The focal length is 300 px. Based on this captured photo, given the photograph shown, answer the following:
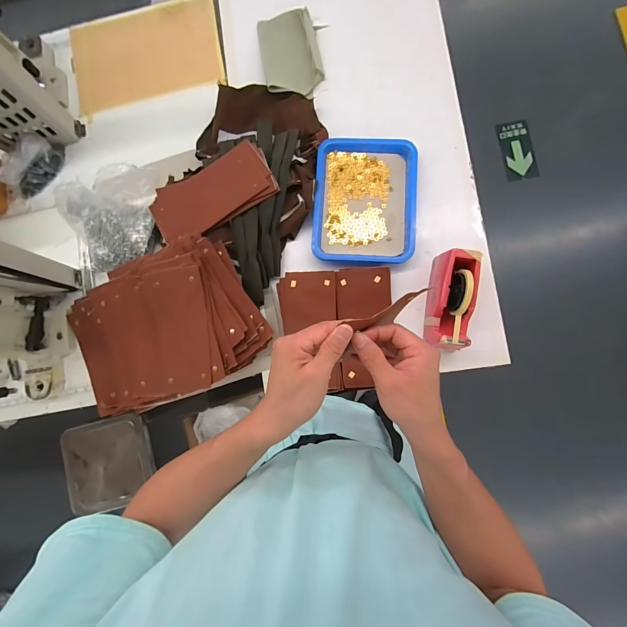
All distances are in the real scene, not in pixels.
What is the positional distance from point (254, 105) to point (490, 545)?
34.24 inches

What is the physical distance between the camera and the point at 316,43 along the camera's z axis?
710 mm

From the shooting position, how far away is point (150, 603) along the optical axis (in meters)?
0.205

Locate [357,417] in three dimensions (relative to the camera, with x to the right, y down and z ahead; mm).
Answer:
(76, 180, 525)

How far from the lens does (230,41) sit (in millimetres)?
743

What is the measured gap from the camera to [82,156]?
0.787 m

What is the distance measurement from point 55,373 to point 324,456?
0.692 meters

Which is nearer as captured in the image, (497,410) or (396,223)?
(396,223)

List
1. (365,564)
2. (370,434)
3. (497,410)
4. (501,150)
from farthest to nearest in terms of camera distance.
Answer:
(497,410)
(501,150)
(370,434)
(365,564)

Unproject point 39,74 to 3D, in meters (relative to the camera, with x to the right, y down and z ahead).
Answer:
(-0.689, -0.599, 0.758)

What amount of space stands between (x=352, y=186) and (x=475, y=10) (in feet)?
6.939

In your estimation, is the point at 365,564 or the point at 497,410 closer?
the point at 365,564

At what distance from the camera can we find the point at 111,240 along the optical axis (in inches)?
26.93

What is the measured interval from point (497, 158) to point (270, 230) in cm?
127.3

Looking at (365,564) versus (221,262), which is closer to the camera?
(365,564)

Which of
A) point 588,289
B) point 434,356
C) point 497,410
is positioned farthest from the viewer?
point 497,410

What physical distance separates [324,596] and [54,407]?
0.788 m

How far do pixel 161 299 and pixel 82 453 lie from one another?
28.92 inches

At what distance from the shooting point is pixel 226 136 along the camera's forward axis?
707 mm

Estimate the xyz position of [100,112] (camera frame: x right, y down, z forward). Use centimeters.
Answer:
(-55.0, -51.9, 78.0)

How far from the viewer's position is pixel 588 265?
5.027 feet

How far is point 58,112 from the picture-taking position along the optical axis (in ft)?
2.371

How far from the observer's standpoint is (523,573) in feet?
1.018
